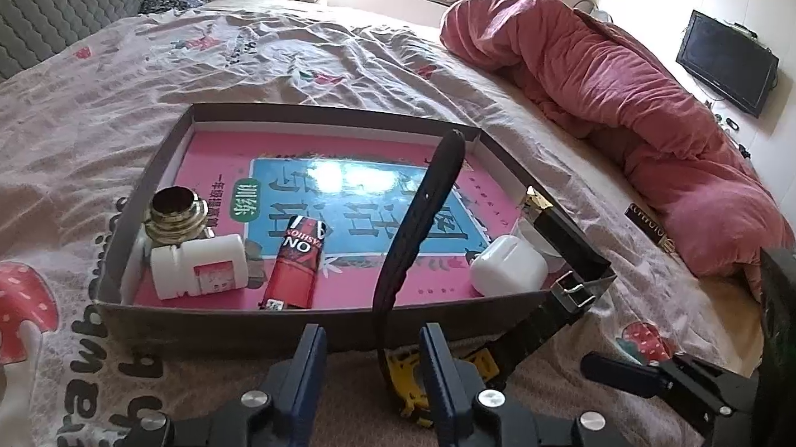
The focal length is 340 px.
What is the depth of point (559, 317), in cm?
14.2
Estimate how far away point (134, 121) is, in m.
0.264
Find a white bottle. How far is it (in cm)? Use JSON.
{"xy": [199, 271], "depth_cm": 14.2}
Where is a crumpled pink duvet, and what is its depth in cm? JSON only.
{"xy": [629, 78], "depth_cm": 46.4}
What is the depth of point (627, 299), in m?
0.228
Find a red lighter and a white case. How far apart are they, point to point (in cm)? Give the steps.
Red lighter: at (296, 265), depth ≈ 17.2 cm
White case: at (509, 268), depth ≈ 18.9 cm
Difference in the image plane ≈ 11.8 cm
Depth difference = 18.9 − 17.2 = 1.7 cm
Total distance = √(difference in the image plane² + depth difference²) = √(11.8² + 1.7²) = 11.9 cm
